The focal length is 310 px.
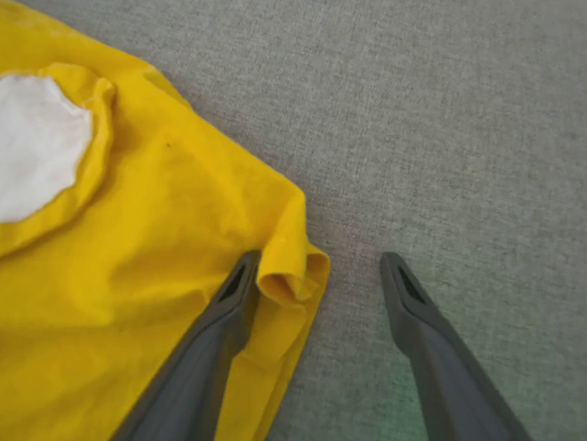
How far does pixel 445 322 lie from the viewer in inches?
2.88

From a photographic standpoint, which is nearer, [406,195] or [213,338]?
[213,338]

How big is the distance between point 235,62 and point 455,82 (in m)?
0.09

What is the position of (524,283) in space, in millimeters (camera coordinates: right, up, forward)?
(81, -22, 101)

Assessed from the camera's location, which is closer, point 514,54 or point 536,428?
point 536,428

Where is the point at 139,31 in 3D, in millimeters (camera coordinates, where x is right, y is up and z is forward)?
(-65, 79, 133)

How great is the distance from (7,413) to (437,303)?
0.425 ft

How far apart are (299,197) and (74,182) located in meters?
0.07

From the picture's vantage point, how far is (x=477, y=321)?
97 mm

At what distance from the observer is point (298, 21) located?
13.7 cm

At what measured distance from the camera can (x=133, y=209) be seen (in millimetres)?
100

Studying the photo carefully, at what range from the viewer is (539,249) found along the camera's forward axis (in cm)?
10.4

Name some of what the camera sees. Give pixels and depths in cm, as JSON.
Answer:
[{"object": "curled sleeve cuff", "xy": [292, 281], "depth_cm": 8.6}]

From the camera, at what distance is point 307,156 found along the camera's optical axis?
0.11m

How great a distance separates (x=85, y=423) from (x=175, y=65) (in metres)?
0.12

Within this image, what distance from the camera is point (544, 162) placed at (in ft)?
0.38

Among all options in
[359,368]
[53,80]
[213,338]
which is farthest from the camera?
[53,80]

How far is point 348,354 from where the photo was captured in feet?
0.31
